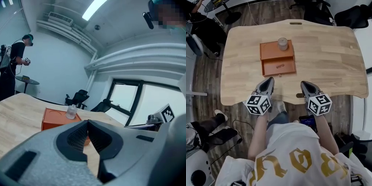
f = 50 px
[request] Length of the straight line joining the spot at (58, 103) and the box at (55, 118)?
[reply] Around 2.1 m.
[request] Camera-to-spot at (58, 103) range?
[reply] Around 1.9 m.
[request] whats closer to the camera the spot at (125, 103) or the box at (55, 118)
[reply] The box at (55, 118).
